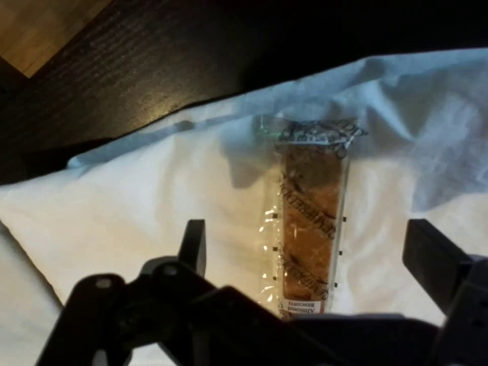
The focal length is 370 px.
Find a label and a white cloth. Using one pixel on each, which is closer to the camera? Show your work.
Label: at (295, 306), depth ≈ 20.4 cm
White cloth: at (455, 158), depth ≈ 16.7 cm
Depths: 16.7 < 20.4
Closer to the camera: white cloth
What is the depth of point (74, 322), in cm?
9.2
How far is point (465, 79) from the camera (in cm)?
15.1
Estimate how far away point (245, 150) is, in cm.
18.2
